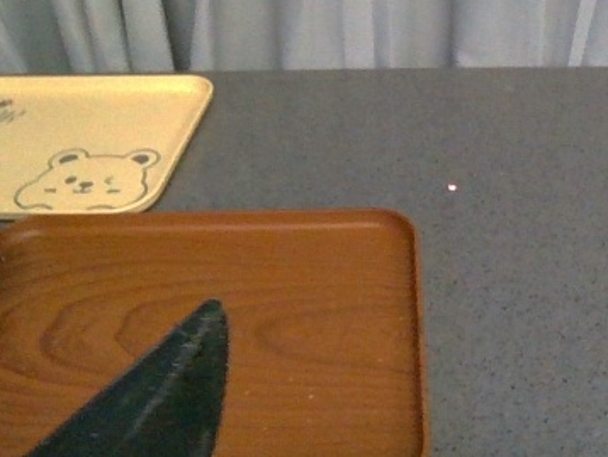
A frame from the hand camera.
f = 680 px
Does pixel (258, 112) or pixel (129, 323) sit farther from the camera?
Pixel (258, 112)
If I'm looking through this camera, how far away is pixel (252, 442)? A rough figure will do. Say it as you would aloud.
Fourteen inches
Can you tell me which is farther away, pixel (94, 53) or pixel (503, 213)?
Pixel (94, 53)
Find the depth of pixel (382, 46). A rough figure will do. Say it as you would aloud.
Twenty-seven inches
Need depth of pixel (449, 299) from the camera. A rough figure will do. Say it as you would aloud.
Seventeen inches
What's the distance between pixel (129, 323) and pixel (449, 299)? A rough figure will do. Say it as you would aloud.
Eight inches
